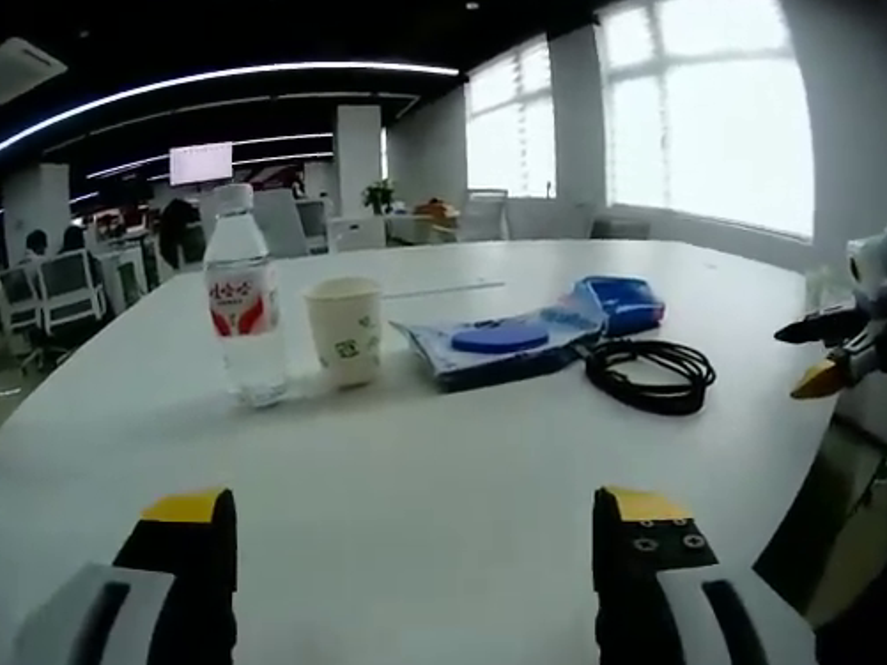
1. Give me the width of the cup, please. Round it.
~2 in
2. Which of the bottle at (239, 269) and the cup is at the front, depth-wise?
the bottle
